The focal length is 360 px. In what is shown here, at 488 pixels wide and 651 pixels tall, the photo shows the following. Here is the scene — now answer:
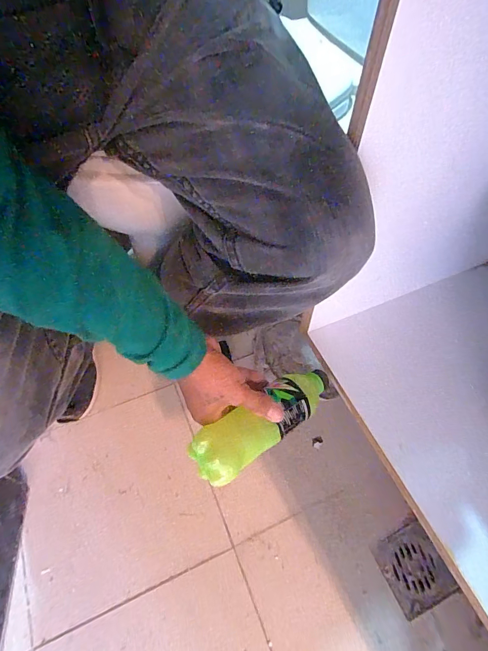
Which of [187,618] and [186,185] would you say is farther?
[187,618]

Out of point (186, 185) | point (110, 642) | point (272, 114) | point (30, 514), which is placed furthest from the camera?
point (30, 514)

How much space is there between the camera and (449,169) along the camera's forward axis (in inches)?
26.25

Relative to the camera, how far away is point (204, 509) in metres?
0.60

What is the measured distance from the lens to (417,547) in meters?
0.57

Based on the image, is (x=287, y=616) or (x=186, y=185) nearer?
(x=186, y=185)

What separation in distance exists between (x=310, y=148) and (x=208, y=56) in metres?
0.11

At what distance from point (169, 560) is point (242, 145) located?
1.928 ft

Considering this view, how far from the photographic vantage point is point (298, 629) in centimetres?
51.4

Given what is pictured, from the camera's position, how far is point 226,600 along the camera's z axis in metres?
0.53

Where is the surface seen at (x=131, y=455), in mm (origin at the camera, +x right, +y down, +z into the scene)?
(-199, 231, 643)

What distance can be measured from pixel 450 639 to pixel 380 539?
0.454ft

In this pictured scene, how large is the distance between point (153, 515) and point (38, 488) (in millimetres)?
196

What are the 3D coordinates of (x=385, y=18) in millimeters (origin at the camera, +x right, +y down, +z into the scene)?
(95, -205, 244)

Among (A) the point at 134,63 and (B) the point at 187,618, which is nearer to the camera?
(A) the point at 134,63

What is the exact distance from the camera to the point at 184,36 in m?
0.29

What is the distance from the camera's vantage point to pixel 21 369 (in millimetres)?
316

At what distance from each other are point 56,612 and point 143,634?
128 mm

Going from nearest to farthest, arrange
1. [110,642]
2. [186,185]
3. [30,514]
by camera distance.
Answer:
[186,185]
[110,642]
[30,514]

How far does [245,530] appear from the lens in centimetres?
58.3

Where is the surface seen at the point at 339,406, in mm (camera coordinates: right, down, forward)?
(181, 154, 688)

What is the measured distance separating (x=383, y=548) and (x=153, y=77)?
68.7 centimetres

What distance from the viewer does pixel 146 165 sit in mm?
330
